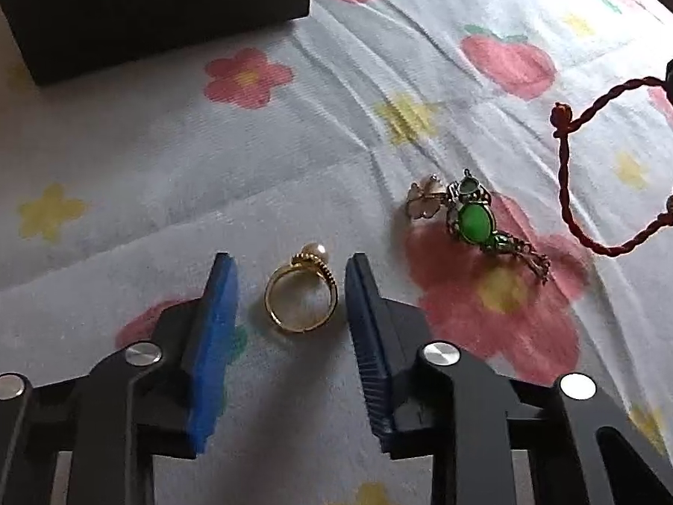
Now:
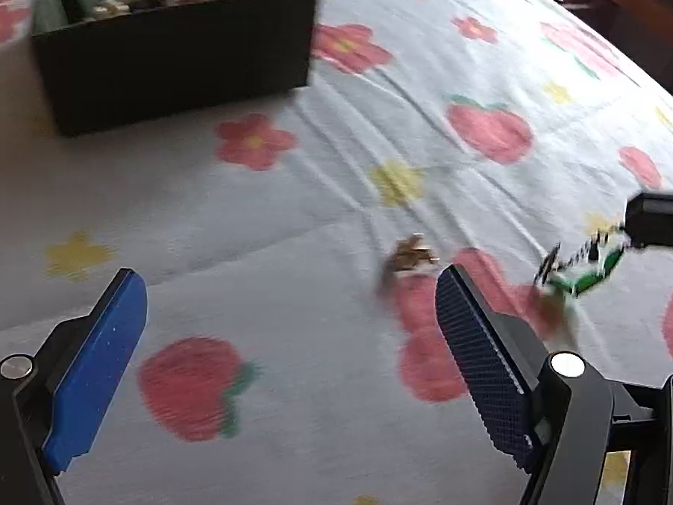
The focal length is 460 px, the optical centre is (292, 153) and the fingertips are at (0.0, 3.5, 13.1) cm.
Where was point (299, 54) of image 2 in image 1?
out of view
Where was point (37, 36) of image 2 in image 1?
out of view
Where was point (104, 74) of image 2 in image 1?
[77, 13]
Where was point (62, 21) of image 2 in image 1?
out of view
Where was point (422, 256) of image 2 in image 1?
[439, 200]
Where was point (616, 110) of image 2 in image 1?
[641, 46]
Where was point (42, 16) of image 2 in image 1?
out of view
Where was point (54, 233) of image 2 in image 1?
[29, 190]
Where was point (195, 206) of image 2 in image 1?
[181, 151]
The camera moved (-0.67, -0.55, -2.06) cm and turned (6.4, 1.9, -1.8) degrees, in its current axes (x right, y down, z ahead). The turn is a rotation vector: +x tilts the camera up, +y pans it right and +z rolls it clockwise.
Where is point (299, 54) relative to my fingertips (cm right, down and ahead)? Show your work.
Same point in image 1: out of view, so can't triangulate
Depth by eye ≈ 21.6 cm
Right of the camera = (x - centre x) × depth / focal length = (299 - 292) × 21.6 / 460 = 0.3 cm
Down from the camera = (y - centre y) × depth / focal length = (54 - 153) × 21.6 / 460 = -4.6 cm
Offset = (right, down, depth) - fingertips = (0.3, -4.6, 21.6) - (0.0, 3.5, 13.1) = (0.3, -8.1, 8.5) cm
Would closing now pinch that exact spot? no
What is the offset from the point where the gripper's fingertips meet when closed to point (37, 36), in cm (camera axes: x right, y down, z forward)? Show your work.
Same point in image 1: out of view, so can't triangulate
Depth by eye ≈ 15.6 cm
Right of the camera ≈ -10.0 cm
Down from the camera ≈ -4.6 cm
Offset = (right, down, depth) - fingertips = (-10.0, -4.6, 15.6) - (0.0, 3.5, 13.1) = (-10.0, -8.1, 2.5) cm
Would closing now pinch that exact spot? no
